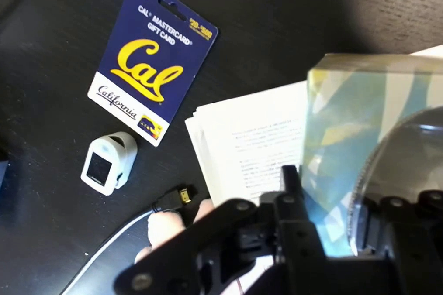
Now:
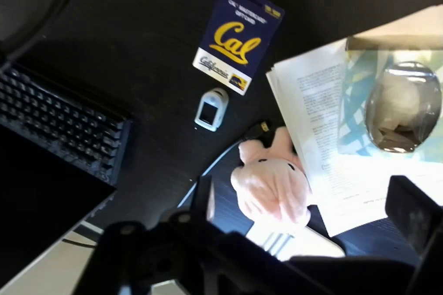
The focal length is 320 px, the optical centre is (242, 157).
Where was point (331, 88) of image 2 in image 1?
[283, 152]
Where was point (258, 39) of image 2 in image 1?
[180, 68]
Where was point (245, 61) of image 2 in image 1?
[160, 98]
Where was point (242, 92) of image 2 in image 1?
[155, 142]
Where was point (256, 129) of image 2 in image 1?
[172, 198]
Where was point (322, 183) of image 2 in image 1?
hidden
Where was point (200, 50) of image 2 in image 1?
[98, 75]
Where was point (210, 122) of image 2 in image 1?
[102, 182]
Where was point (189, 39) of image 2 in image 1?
[84, 58]
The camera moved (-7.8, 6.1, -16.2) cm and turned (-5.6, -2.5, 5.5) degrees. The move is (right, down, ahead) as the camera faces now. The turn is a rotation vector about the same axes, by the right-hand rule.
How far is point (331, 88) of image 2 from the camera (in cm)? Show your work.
Same point in image 1: (283, 152)
Lens distortion: small
Without the rotation = (283, 152) rotated by (5.6, 2.5, -5.5) degrees = (295, 116)
Parallax in x = 295 - 331 = -36 px
Pixels from centre = 295 - 242 = 53 px
Depth = (focal length * move right - pixels from centre * move ahead) / parallax = (320 * (-7.8) - 53 * (-16.2)) / (-36) = (-2496 - (-858.6)) / (-36) = -1637.4 / (-36) = 45.5 cm
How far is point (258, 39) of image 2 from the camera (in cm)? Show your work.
Same point in image 1: (180, 68)
Lens distortion: small
Without the rotation = (180, 68) rotated by (5.6, 2.5, -5.5) degrees = (183, 40)
Parallax in x = 183 - 258 = -75 px
Pixels from centre = 183 - 242 = -59 px
Depth = (focal length * move right - pixels from centre * move ahead) / parallax = (320 * (-7.8) - (-59) * (-16.2)) / (-75) = (-2496 - 955.8) / (-75) = -3451.8 / (-75) = 46.0 cm
